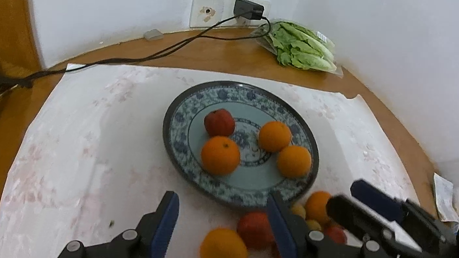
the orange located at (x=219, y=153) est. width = 34 mm
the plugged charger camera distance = 398 mm
